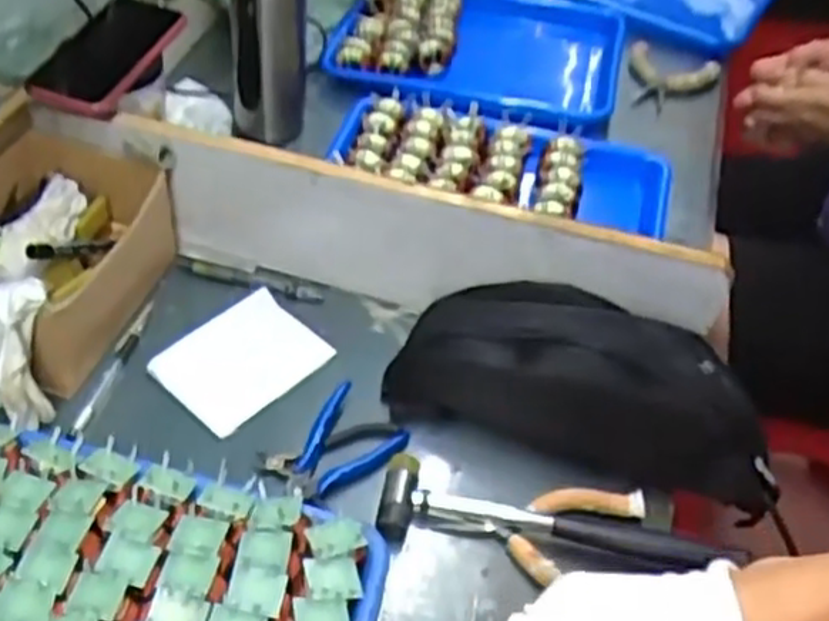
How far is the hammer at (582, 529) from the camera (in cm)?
63.6
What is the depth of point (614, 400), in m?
0.643
